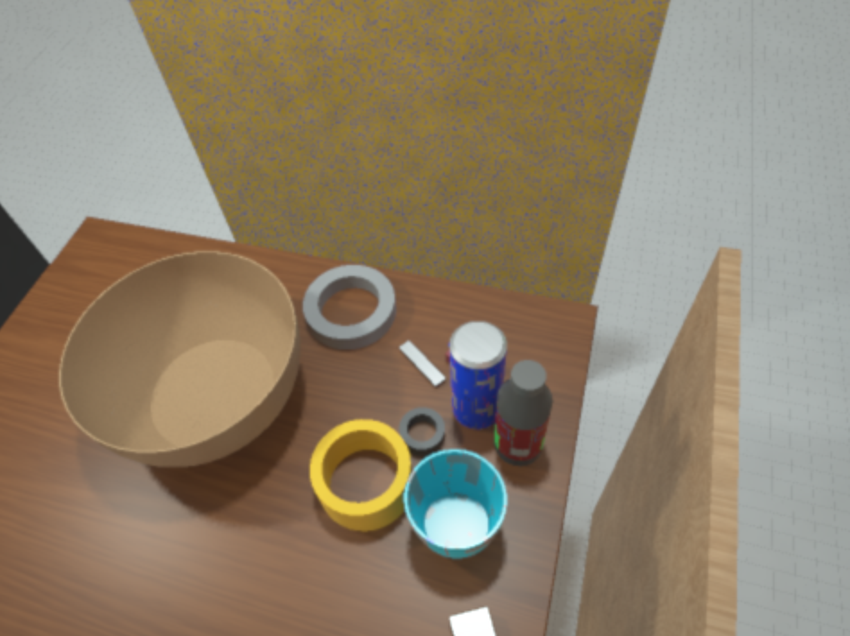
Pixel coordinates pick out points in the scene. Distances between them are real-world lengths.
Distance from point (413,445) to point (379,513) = 8.7 cm
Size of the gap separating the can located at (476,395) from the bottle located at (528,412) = 0.7 cm
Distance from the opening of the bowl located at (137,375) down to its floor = 10.8 cm
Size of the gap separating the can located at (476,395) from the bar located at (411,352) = 2.2 cm
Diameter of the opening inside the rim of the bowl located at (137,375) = 24.2 cm
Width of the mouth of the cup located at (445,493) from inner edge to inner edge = 8.6 cm
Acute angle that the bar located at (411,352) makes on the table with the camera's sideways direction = 51 deg
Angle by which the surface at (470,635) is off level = 0 deg
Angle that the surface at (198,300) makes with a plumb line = 27 deg
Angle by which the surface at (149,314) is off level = 66 deg
